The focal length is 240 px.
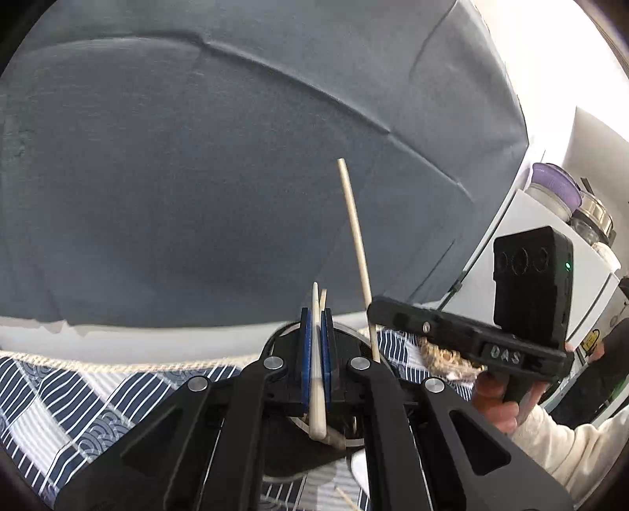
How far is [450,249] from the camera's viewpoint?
20.10 inches

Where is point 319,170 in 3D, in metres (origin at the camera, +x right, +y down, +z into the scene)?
(0.006, -0.083, 0.226)

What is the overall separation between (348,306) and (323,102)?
34.3cm

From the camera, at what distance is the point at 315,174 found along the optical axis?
228mm

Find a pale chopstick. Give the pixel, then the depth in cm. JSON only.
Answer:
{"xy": [316, 353], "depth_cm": 8.9}

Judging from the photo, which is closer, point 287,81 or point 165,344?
point 287,81

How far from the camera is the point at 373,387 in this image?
0.209ft

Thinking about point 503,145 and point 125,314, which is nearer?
point 125,314

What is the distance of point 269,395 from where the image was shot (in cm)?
6.7

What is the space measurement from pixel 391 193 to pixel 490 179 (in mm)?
344

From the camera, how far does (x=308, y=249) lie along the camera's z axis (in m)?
0.289

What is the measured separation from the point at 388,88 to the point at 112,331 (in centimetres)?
42.4

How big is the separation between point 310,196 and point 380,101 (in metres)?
0.126

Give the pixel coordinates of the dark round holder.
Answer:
(346,334)

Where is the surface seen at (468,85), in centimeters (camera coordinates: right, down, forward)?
(22.9, -25.0, 23.2)

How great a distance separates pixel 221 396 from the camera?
0.065 meters

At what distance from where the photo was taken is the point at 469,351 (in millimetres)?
105

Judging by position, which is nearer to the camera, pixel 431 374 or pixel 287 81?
pixel 287 81

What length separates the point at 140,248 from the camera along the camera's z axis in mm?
184
